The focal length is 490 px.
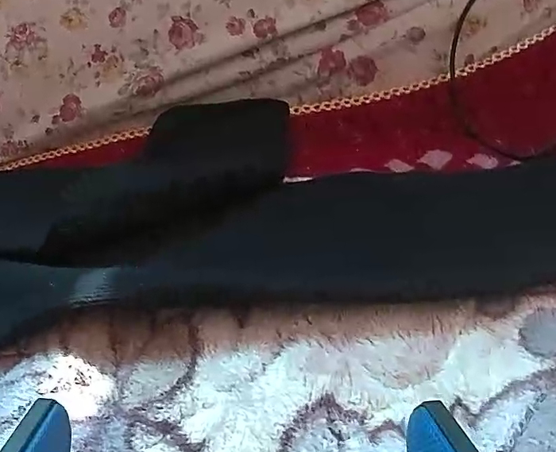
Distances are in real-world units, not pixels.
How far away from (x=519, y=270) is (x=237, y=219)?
14.7 centimetres

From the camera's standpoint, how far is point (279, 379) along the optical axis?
0.19 meters

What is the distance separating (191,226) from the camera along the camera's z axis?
0.864 ft

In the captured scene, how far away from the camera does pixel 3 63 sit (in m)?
0.39

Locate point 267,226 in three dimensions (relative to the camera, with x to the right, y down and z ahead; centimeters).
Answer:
(-0.5, 0.0, 25.2)

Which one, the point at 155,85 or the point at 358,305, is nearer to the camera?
the point at 358,305

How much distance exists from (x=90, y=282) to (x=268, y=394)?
0.307ft

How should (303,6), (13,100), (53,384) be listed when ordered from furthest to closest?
(13,100)
(303,6)
(53,384)

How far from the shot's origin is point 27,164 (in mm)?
413

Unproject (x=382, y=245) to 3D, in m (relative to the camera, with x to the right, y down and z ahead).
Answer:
(0.049, 0.008, 0.227)

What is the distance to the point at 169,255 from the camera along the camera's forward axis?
0.24m

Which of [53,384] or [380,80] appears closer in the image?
[53,384]

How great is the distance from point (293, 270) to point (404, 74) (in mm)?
232

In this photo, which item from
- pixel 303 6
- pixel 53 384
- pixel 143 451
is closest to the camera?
pixel 143 451

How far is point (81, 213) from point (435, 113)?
26.3 cm

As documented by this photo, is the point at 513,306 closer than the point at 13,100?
Yes

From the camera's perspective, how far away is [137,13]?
375mm

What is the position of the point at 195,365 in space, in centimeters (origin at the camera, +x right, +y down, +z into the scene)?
(-3.4, 5.9, 19.8)

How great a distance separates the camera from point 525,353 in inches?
7.24

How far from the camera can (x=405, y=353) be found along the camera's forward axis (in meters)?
0.19

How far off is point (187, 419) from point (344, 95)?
0.959 ft

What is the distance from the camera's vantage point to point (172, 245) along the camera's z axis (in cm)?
24.9

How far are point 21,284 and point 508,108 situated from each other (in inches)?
13.45
